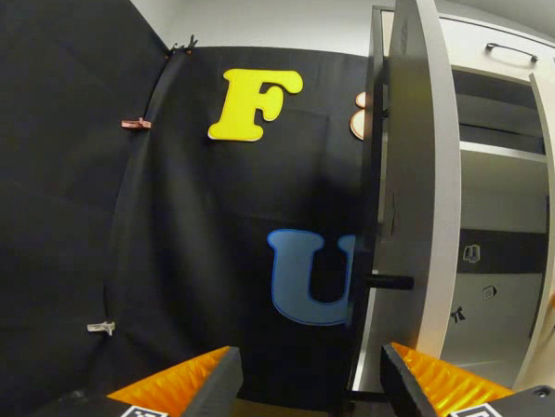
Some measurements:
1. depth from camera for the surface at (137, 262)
82.2 centimeters.
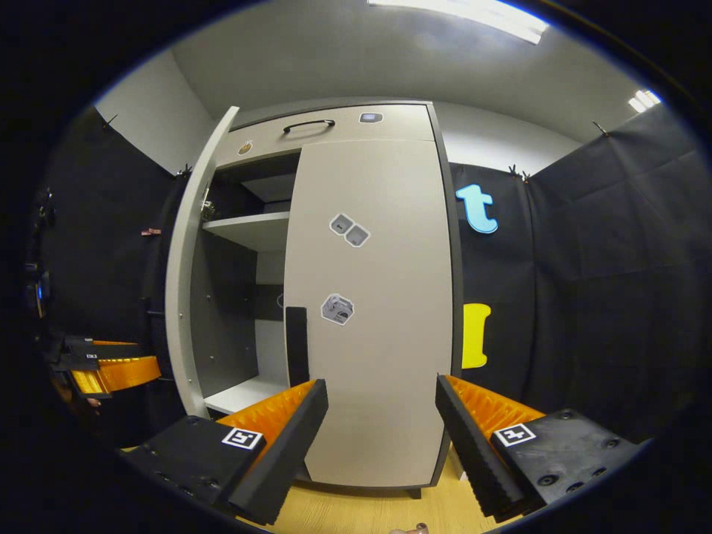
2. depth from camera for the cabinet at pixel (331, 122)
41.8 centimeters.
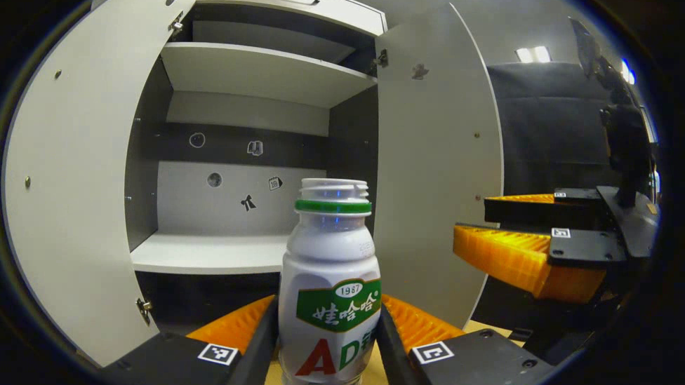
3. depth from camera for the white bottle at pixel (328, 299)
8.6 centimeters.
